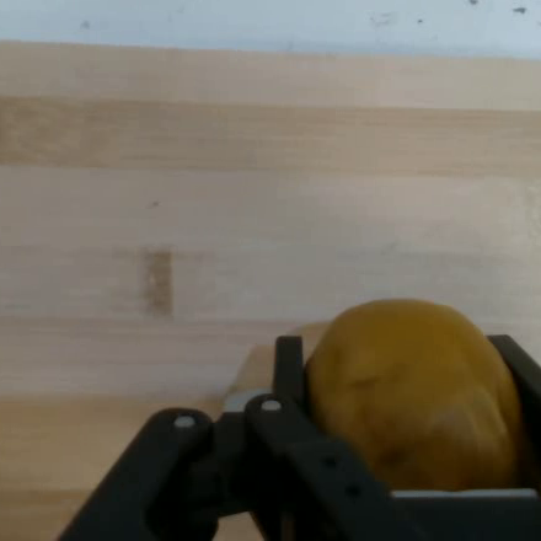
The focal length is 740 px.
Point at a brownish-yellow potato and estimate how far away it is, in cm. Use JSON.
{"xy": [413, 397], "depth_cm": 14.5}
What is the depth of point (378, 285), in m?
0.228
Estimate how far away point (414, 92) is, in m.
0.249
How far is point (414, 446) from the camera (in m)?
0.140
